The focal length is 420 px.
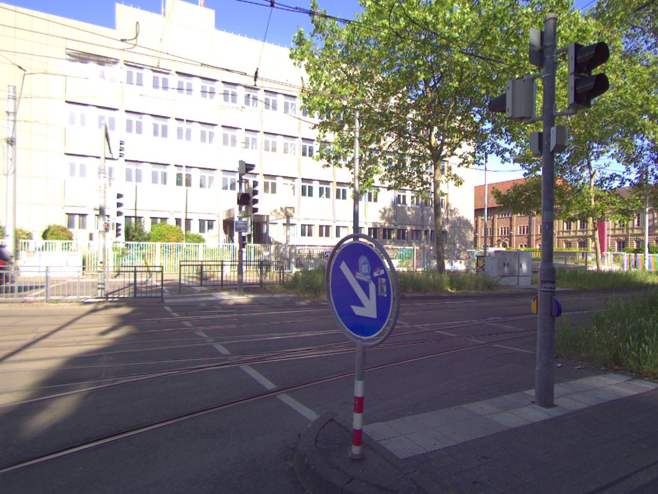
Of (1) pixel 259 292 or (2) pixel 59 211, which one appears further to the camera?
(2) pixel 59 211

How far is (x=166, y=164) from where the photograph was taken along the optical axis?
1731 inches

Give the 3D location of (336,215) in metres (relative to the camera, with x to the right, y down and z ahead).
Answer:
(0.99, -3.77, 52.76)

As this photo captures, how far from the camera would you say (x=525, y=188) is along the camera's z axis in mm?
26064

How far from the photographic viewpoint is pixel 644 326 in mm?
5605

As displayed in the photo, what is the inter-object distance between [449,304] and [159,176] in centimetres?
4633

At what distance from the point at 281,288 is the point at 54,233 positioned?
2154cm

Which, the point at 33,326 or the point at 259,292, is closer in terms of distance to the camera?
the point at 33,326

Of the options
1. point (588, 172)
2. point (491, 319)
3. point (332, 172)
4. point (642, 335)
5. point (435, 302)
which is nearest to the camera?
point (642, 335)

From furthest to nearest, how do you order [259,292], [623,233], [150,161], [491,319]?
[623,233] > [150,161] > [259,292] > [491,319]

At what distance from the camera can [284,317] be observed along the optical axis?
9854mm

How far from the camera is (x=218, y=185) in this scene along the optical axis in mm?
46196

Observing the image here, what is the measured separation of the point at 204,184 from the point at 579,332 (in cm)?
4336

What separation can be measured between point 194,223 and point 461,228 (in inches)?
1506

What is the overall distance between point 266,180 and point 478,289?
41340 millimetres

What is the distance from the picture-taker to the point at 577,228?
72.0 m

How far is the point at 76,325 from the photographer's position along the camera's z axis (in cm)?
869

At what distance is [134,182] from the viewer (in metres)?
42.4

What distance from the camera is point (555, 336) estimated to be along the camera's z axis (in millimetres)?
6299

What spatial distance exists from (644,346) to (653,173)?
37.0m

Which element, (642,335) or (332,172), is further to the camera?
(332,172)

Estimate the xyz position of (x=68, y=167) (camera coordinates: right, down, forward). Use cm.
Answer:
(-2655, -783, 4419)

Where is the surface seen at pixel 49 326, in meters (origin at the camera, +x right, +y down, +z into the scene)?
(-5.47, 1.51, 8.48)
